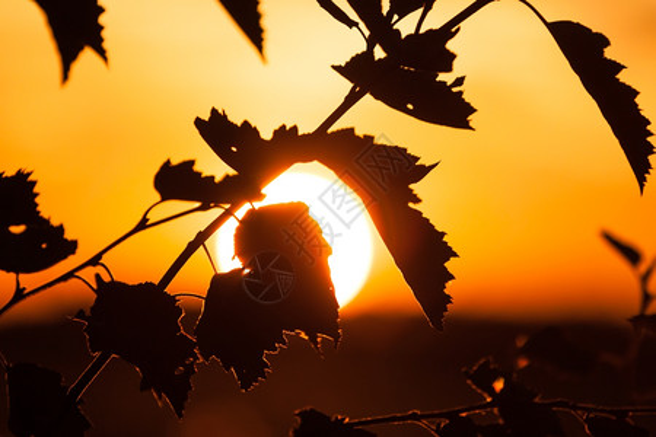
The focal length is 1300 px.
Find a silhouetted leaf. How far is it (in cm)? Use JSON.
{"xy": [362, 179], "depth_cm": 29.2}
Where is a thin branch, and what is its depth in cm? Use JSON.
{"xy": [420, 415], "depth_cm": 31.0}
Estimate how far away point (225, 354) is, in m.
0.291
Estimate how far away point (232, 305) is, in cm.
29.1
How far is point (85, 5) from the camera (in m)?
0.208
